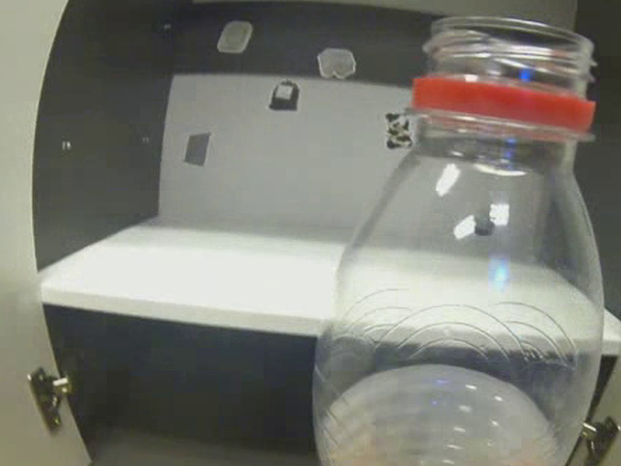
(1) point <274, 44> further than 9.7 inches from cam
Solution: Yes
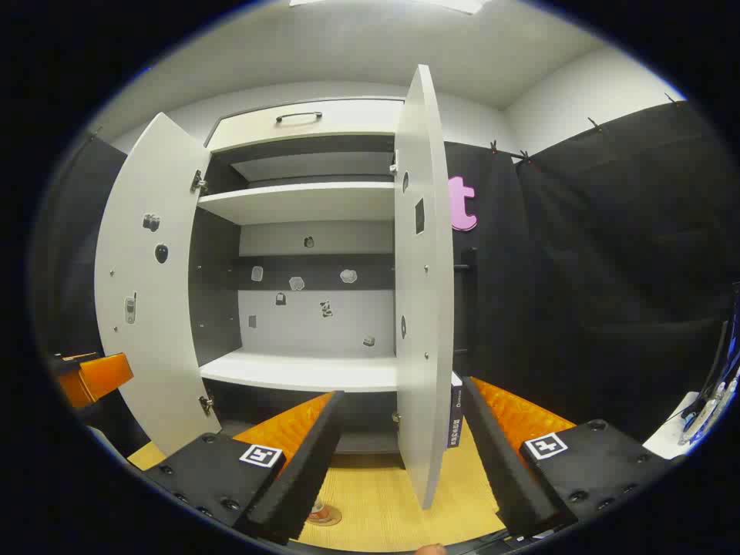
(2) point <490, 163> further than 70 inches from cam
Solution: No
